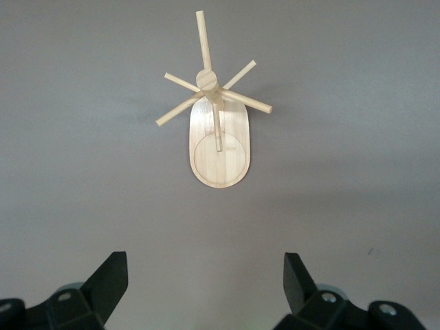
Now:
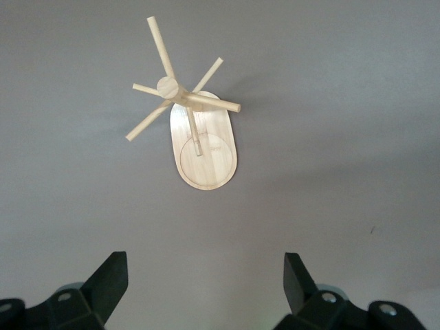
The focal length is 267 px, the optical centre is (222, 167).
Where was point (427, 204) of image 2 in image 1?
[428, 233]
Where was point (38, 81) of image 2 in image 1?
[68, 57]
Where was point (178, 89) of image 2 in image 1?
[216, 83]
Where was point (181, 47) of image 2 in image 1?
[212, 46]
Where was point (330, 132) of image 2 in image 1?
[343, 149]
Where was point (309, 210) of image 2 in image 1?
[312, 222]
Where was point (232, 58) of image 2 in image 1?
[259, 63]
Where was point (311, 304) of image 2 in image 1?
on the gripper
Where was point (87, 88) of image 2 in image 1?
[115, 71]
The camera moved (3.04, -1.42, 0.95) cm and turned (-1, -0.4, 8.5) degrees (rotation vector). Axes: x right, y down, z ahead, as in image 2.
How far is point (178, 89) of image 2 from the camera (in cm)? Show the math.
Same point in image 1: (216, 83)
Lens distortion: small
With the camera's turn undone = (216, 83) rotated by (1, 0.4, -8.5) degrees = (205, 80)
Disparity in x = 205 - 178 = 27 px
Pixels from centre = 205 - 222 = -17 px
Depth = (focal length * move right - pixels from centre * move ahead) / disparity = (267 * 3.04 - (-17) * 0.95) / 27 = (811.68 - (-16.15)) / 27 = 827.83 / 27 = 30.7 cm
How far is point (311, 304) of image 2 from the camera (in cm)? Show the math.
Same point in image 1: it moves with the camera, so can't triangulate
Depth by eye: about 10.2 cm
